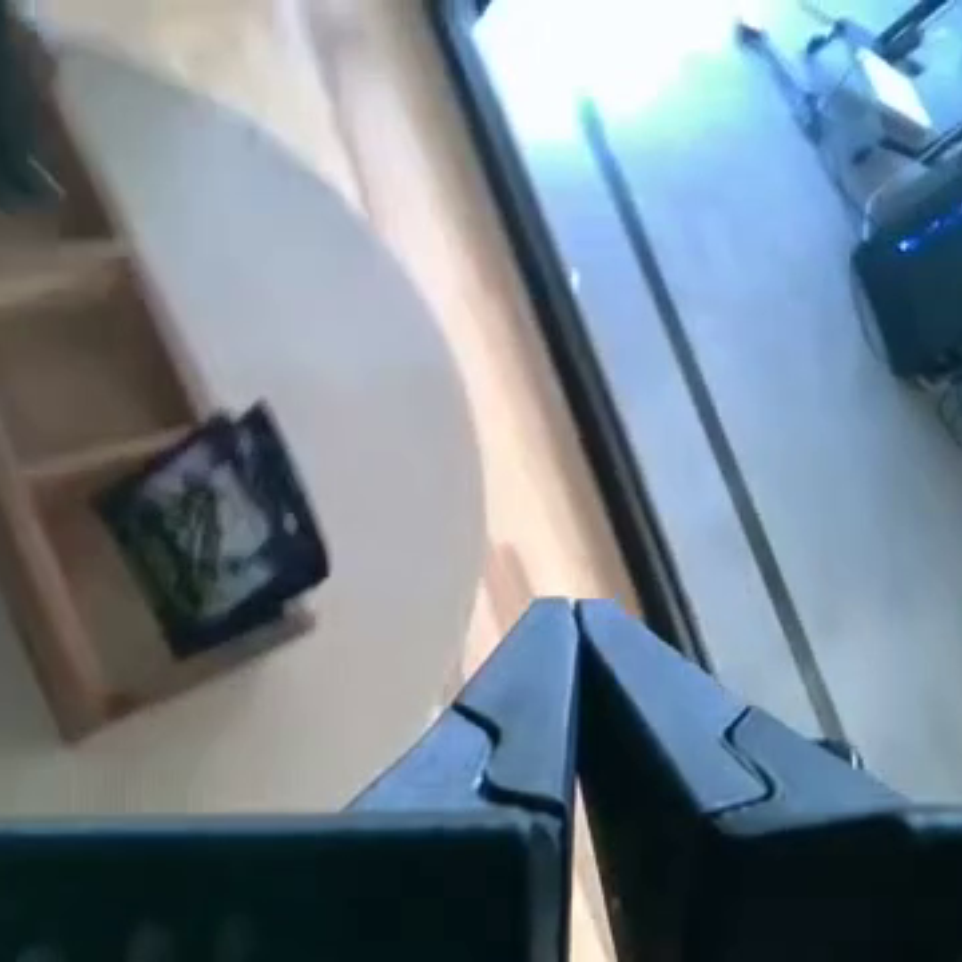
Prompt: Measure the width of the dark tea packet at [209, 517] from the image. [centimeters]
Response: 6.5 centimeters

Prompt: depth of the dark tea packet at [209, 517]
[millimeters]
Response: 289 millimeters

